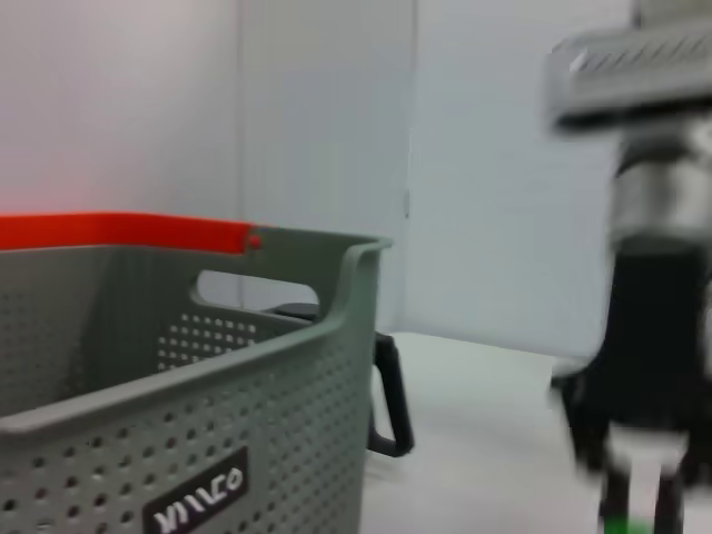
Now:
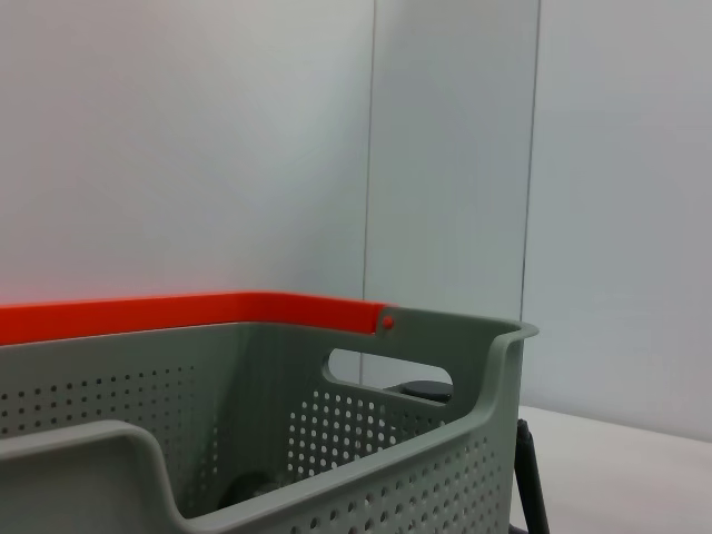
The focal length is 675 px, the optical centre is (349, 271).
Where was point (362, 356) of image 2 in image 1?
[239, 281]
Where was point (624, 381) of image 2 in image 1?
[497, 303]
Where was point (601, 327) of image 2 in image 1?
[477, 253]
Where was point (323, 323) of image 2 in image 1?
[190, 244]
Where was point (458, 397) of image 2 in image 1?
[324, 313]
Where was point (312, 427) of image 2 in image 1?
[181, 351]
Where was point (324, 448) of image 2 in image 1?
hidden
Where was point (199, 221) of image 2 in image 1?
[50, 137]
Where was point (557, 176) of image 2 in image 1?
[439, 104]
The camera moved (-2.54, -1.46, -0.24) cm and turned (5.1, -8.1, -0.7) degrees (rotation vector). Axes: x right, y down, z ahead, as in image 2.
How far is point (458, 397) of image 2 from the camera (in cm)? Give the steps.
In image 1: (324, 313)
Lens distortion: small
Without the rotation = (324, 313) rotated by (-5.1, 8.1, 0.7) degrees = (419, 375)
Disparity in x = 419 - 458 = -39 px
Pixels from centre = 419 - 349 = 70 px
Depth = (focal length * move right - pixels from centre * move ahead) / disparity = (675 * (-2.54) - 70 * (-0.24)) / (-39) = (-1714.5 - (-16.8)) / (-39) = -1697.7 / (-39) = 43.5 cm
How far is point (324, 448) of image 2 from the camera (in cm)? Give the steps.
In image 1: hidden, so can't triangulate
Depth ~ 51.0 cm
